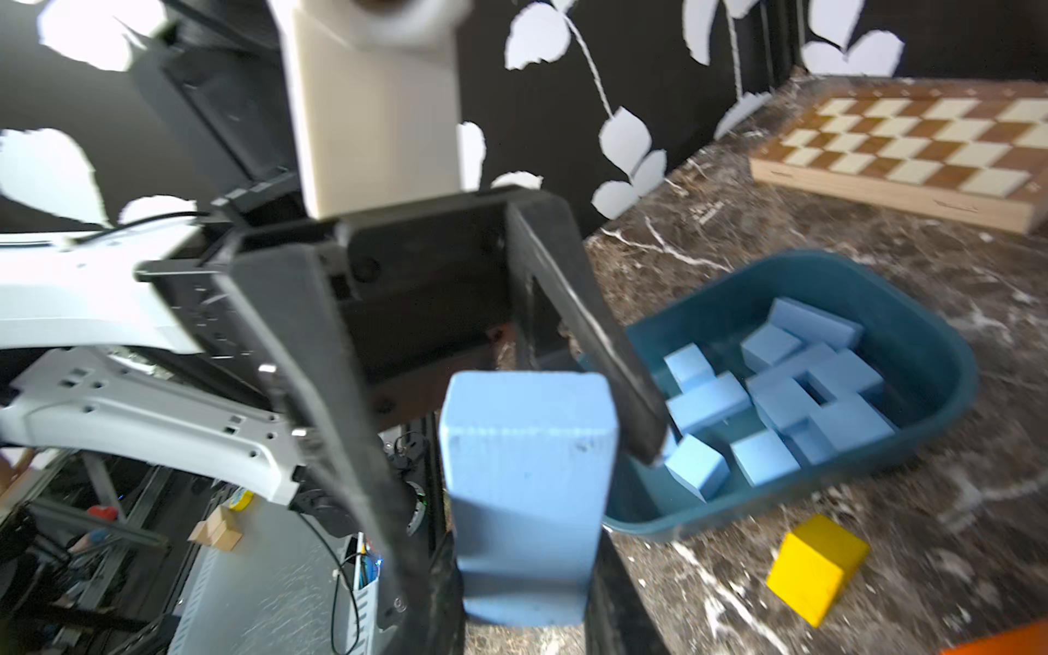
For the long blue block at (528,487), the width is 1 inch.
